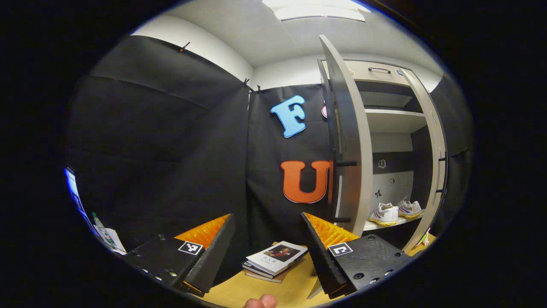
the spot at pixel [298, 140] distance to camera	899 mm
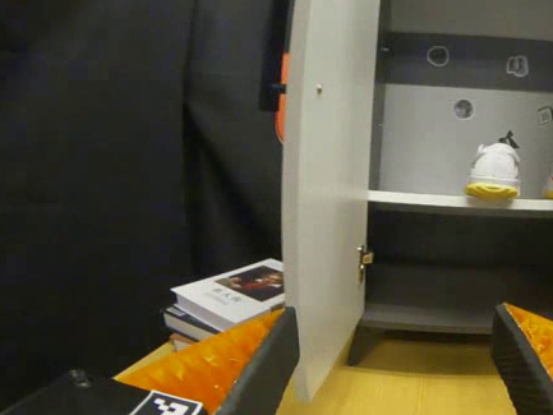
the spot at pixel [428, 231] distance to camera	767 mm
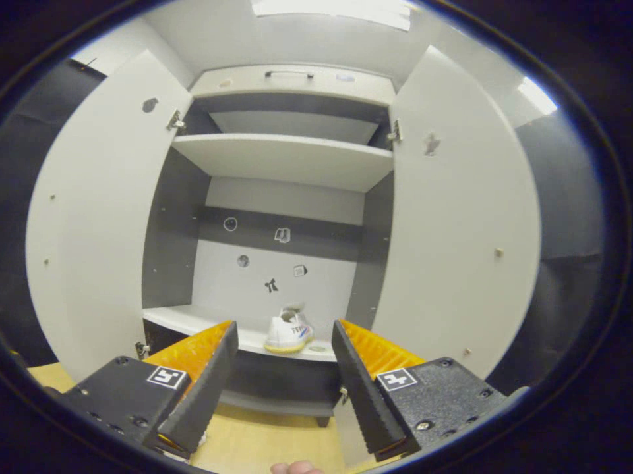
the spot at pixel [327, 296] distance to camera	582 mm
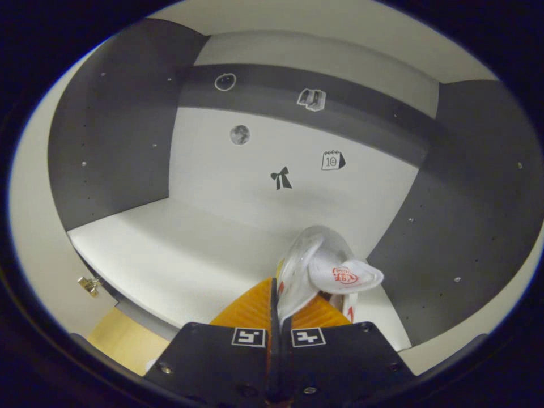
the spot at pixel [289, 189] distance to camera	320 mm
